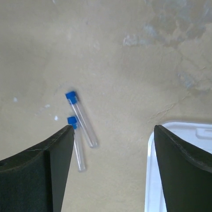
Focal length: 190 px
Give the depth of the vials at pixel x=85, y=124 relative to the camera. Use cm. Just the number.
27.2
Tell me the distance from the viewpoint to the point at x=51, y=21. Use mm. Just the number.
254
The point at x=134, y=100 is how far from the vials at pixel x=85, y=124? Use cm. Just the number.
7.8
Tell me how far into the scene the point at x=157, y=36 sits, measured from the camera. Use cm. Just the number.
22.2
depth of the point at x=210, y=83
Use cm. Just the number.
21.6
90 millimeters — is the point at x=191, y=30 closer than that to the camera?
nope
